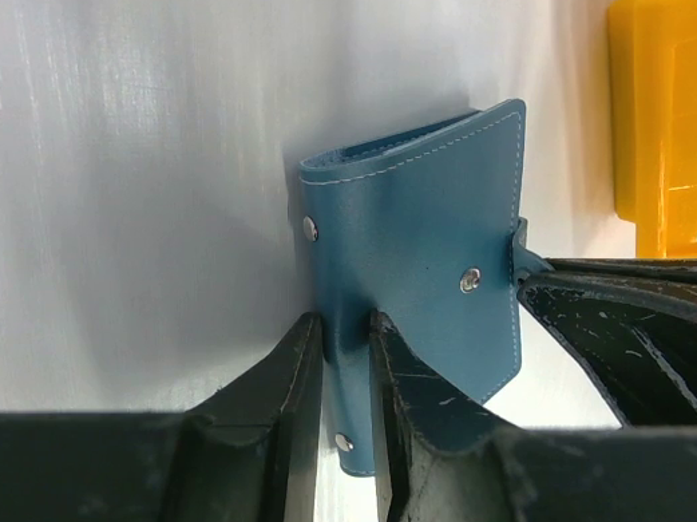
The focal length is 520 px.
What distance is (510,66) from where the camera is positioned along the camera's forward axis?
17.3cm

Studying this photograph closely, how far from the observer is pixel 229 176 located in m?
0.122

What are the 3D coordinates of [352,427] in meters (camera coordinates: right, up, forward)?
(0.001, -0.051, 0.159)

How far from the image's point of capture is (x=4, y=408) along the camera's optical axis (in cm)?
10.7

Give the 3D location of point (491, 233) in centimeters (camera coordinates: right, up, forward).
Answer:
(4.5, 0.9, 16.5)

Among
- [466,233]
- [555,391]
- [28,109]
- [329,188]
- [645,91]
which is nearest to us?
[28,109]

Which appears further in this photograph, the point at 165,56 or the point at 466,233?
the point at 466,233

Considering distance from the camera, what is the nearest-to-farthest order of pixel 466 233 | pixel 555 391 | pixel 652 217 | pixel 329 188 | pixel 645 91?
pixel 329 188 → pixel 466 233 → pixel 645 91 → pixel 652 217 → pixel 555 391

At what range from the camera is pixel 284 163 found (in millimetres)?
131

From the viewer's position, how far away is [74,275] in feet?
0.352

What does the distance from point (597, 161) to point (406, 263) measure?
131mm

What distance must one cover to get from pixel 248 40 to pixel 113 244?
0.053 metres

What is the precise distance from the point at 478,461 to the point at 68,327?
101 mm

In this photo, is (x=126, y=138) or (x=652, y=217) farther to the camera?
(x=652, y=217)

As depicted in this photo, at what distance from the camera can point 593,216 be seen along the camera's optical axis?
241mm

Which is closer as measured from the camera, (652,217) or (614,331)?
(614,331)

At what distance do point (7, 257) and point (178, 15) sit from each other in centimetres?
5.8

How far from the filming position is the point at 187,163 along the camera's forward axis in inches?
4.54

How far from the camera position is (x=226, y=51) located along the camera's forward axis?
0.370 ft

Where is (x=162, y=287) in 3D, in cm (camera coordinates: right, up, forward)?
(-4.3, -0.6, 12.0)

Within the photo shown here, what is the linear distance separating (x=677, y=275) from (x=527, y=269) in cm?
4.3

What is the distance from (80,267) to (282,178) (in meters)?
0.051

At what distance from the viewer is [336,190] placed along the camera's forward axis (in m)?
0.126
